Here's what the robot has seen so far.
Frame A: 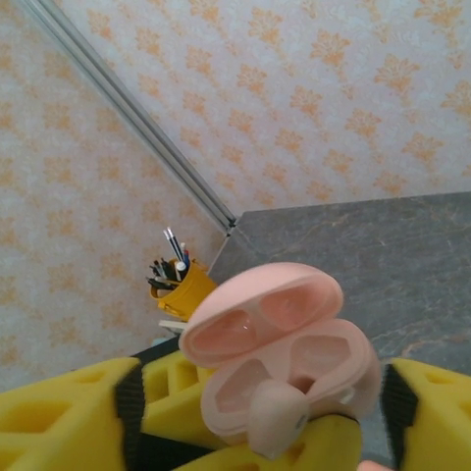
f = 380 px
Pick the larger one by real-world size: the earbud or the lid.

lid

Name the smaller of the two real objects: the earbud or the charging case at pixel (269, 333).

earbud

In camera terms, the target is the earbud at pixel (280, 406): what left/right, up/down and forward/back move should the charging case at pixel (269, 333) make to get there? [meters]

0.002 to the right, 0.013 down and 0.018 back

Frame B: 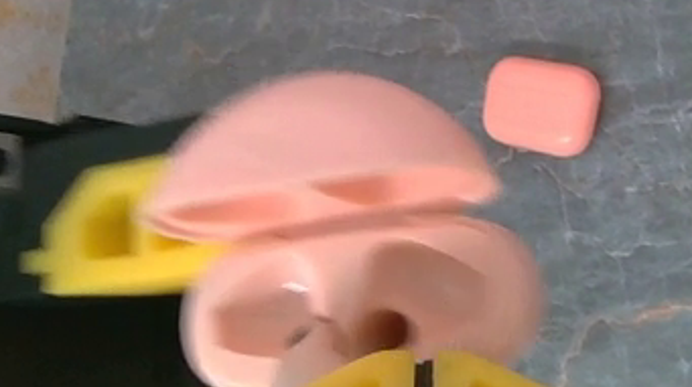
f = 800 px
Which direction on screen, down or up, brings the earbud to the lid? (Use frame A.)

up

